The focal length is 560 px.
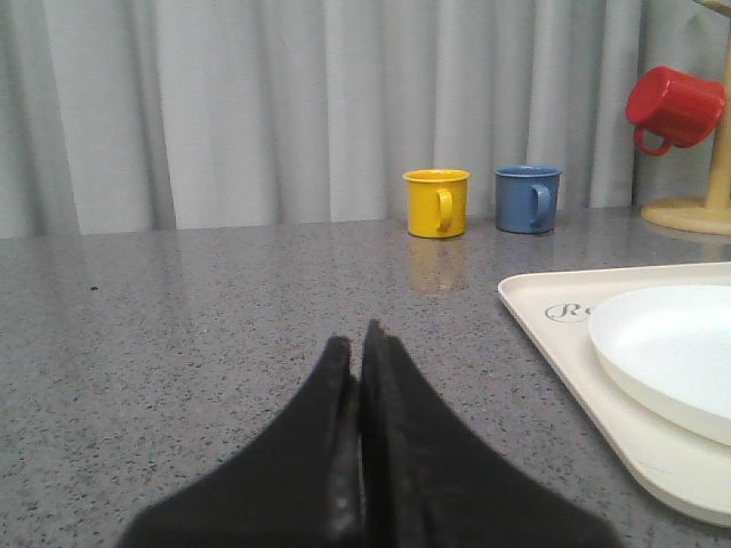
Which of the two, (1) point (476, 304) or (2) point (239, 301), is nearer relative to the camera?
(1) point (476, 304)

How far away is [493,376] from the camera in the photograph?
0.333 m

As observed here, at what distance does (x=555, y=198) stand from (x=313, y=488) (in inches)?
23.92

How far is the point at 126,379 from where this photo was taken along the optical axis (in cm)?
35.1

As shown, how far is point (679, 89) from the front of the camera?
58.5cm

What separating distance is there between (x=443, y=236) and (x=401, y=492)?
22.34 inches

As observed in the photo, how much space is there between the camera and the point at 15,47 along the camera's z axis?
0.669 metres

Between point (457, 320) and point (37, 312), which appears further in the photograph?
point (37, 312)

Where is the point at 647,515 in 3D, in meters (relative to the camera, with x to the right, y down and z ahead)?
(0.111, 0.106, 0.224)

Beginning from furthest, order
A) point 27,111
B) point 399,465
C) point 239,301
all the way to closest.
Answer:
point 27,111
point 239,301
point 399,465

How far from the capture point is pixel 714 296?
387 mm

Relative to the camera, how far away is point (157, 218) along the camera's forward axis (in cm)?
73.6

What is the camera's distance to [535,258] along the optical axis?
21.50 inches

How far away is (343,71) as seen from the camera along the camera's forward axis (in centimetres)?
68.0

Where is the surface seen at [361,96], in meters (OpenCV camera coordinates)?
(-0.006, -0.188, 0.692)

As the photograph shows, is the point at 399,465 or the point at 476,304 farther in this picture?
the point at 476,304

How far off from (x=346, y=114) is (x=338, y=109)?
1.2cm

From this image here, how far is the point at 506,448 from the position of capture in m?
0.269

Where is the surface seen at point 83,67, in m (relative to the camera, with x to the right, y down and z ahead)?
(-0.330, -0.211, 0.660)

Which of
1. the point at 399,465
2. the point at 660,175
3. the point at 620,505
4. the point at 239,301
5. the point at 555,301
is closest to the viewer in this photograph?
the point at 399,465

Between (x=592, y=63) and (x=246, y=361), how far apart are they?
0.584m

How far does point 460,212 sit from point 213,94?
0.330 meters
